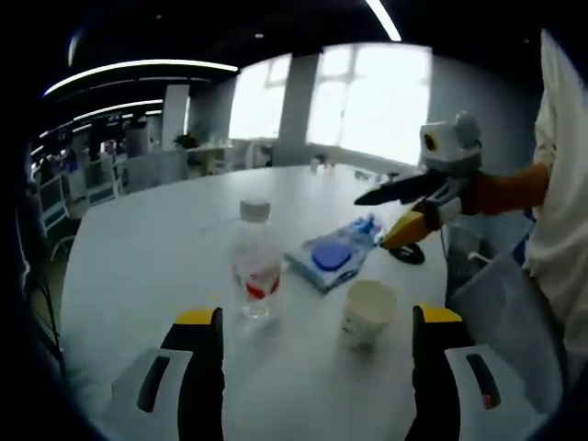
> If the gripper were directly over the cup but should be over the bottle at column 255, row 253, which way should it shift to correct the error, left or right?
left
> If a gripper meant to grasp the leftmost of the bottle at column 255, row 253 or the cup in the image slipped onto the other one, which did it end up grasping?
the cup
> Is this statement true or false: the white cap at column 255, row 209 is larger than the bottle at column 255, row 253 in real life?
false
